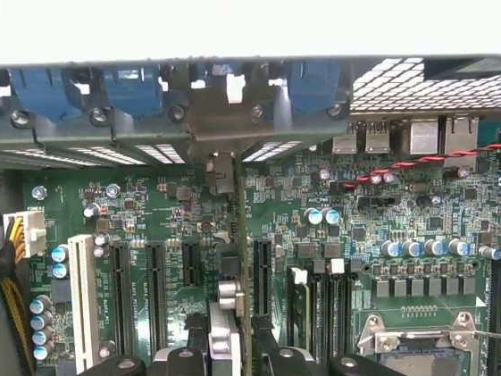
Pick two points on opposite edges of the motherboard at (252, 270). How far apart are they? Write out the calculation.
True span ≈ 27.5 cm
Edges: (30, 262), (489, 279)
Span in pixels = √((489 − 30)² + (279 − 262)²) = 459 px
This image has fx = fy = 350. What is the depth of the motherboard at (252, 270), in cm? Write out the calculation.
Distance = focal length × true span ÷ span in pixels = 350 × 27.5 ÷ 459 = 21.0 cm
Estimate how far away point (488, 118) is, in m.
0.18
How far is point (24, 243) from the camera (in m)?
0.18
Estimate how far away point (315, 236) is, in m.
0.21
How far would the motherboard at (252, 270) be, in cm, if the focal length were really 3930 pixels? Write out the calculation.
Distance = focal length × true span ÷ span in pixels = 3930 × 27.5 ÷ 459 = 235.5 cm
